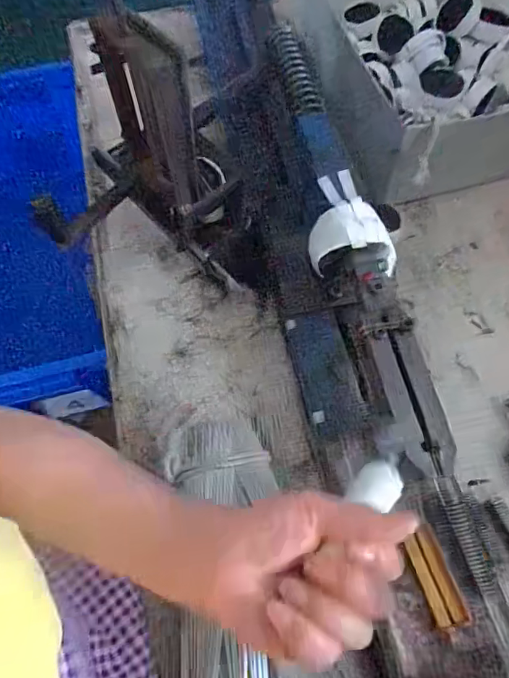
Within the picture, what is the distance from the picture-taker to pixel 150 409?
1.588 ft

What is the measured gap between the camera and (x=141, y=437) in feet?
1.542

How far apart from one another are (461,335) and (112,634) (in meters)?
0.423

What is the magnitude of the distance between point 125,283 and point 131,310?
3.5 cm

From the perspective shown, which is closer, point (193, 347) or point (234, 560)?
point (234, 560)

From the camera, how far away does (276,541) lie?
278mm

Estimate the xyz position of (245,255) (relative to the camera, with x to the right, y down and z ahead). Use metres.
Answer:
(-0.010, -0.089, 0.524)

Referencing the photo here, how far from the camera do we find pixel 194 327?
523mm

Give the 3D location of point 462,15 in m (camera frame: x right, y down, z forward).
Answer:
(0.257, -0.402, 0.609)

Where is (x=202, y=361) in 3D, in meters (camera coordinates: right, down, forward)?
(-0.054, 0.023, 0.512)

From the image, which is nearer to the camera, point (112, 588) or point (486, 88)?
point (112, 588)

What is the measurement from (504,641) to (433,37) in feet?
2.124

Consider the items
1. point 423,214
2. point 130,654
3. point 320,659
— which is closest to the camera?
point 320,659

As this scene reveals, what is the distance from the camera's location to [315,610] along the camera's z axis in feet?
0.855

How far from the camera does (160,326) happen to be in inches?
20.57

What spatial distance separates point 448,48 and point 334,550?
0.637 m

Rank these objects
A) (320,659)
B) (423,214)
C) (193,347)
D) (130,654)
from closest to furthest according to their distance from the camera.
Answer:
(320,659), (130,654), (193,347), (423,214)

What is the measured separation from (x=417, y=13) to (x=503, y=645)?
0.725 meters

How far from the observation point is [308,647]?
10.13 inches

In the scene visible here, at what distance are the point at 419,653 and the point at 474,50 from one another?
68.0 centimetres

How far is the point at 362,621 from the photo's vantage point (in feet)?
0.846

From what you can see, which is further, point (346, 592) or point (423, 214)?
point (423, 214)

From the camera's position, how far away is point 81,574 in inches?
15.53
